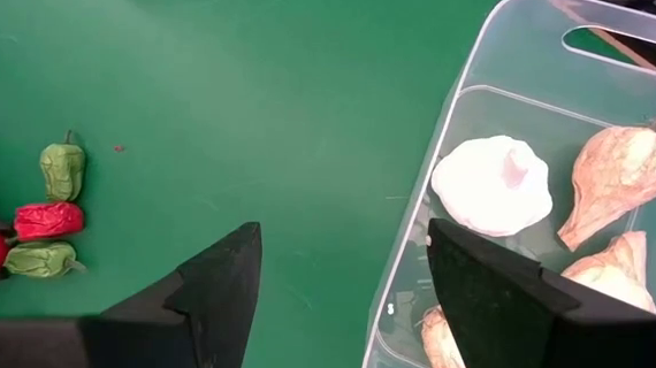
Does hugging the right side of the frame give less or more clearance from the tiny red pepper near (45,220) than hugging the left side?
more

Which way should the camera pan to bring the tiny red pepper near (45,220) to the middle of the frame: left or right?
left

